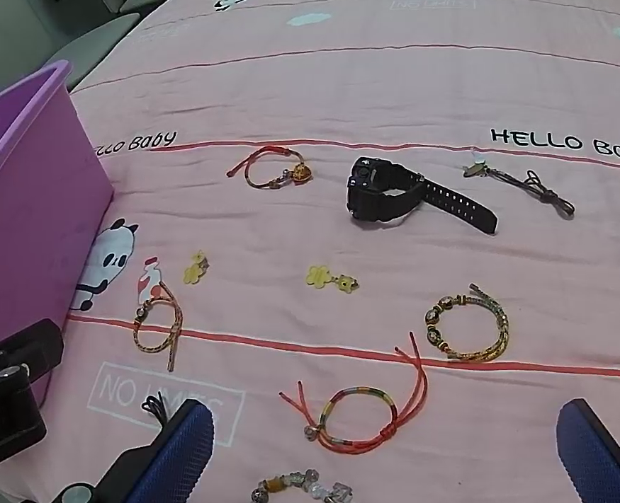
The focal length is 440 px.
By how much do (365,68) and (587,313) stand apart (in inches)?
17.36

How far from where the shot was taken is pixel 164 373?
1.119 feet

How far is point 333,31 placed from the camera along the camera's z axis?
2.203ft

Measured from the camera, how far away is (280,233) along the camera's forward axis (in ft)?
1.329

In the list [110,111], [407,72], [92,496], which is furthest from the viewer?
[110,111]

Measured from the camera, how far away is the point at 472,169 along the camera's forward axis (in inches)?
15.83

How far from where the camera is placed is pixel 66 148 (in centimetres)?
41.8

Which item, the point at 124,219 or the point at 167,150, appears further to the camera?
the point at 167,150

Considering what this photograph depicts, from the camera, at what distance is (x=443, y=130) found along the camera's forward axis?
0.450 metres

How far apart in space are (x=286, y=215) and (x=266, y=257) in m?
0.051

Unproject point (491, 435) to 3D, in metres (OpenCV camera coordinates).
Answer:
(0.115, 0.119, 0.245)

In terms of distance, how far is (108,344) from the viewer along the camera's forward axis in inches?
14.82

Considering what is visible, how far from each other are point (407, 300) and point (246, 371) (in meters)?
0.136

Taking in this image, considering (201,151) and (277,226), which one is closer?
(277,226)

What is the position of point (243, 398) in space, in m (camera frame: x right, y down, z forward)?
(-0.052, 0.109, 0.312)

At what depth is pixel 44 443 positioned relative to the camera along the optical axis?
330 millimetres

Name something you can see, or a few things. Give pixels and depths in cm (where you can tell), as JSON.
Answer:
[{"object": "bed", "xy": [525, 82], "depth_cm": 48.5}, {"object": "black watch", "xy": [404, 199], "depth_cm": 36.7}, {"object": "multicoloured string bracelet", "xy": [358, 421]}, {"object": "gold-and-dark braided bracelet", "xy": [468, 326]}, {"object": "pale charm", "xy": [521, 182], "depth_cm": 37.6}, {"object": "red cord bracelet", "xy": [273, 168]}]

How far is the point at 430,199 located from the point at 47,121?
15.53 inches
